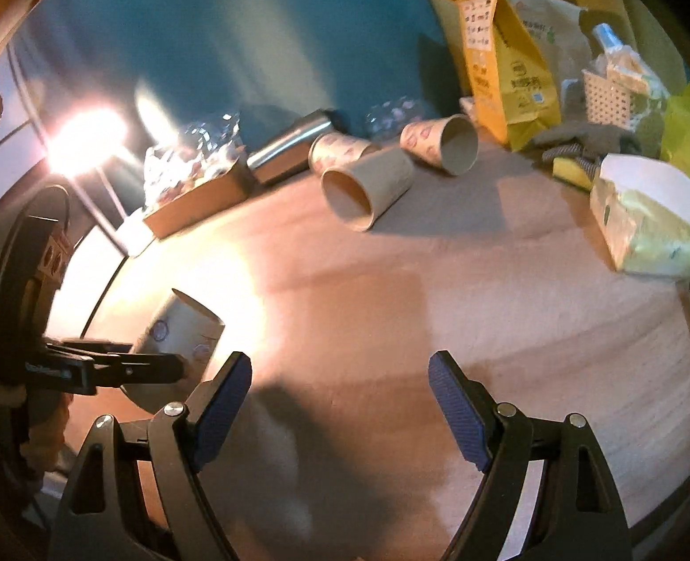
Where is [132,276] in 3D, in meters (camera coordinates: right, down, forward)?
(-0.441, -0.009, 0.442)

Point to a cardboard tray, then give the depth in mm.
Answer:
(198, 198), 432 mm

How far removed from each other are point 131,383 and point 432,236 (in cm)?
26.7

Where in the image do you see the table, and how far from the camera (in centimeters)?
[432, 322], 18.3 centimeters

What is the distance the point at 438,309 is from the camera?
188 mm

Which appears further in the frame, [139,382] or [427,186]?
[427,186]

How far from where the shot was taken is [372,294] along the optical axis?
0.219m

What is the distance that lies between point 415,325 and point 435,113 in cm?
42.9

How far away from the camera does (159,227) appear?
0.470 metres

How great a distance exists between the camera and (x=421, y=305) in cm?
19.6

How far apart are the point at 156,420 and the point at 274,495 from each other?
121mm

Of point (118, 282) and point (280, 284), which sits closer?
point (280, 284)

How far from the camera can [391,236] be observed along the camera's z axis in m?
0.257

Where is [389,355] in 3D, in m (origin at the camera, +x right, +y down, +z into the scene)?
(0.030, 0.050, 0.179)

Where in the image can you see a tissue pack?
[645,225]

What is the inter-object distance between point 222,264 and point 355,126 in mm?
327

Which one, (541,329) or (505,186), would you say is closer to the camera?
(541,329)

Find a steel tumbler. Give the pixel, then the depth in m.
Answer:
(291,145), 0.400 m

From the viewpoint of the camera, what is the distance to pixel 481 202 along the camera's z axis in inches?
9.59

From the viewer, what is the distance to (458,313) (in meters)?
0.180

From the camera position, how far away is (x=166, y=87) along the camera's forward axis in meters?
0.344
